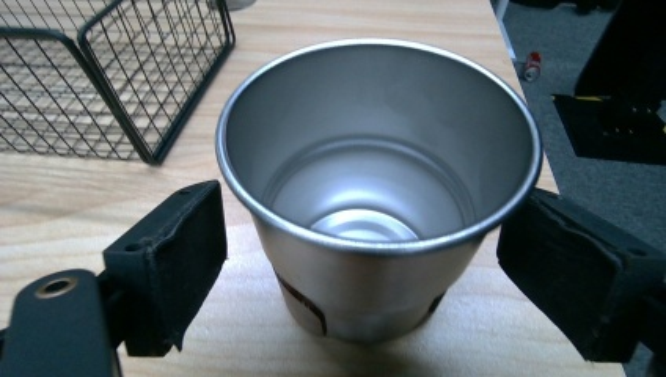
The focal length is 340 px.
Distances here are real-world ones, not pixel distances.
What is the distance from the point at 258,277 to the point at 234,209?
40 millimetres

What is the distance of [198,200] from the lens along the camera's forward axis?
0.254 ft

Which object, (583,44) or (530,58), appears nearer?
(530,58)

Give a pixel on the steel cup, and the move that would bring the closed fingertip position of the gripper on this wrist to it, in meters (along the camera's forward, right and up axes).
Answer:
(377, 195), offset (0.020, 0.009, 0.004)

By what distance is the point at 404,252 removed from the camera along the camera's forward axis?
5.6cm

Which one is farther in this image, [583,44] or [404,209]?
[583,44]

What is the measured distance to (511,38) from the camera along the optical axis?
149.8cm

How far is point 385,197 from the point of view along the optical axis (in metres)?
0.132

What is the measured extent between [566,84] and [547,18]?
0.557m

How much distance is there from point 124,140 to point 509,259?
217 millimetres

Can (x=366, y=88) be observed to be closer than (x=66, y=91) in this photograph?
Yes

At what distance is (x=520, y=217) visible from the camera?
8.0 cm

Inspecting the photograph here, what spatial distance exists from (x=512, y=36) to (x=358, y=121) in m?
1.726

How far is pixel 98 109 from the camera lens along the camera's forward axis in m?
0.228

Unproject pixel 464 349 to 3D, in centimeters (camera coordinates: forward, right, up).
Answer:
(12.8, 5.0, -6.1)

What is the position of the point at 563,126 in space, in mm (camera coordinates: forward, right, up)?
(1128, 767, 206)

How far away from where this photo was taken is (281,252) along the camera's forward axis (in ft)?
0.224

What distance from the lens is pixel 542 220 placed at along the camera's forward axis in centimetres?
7.4
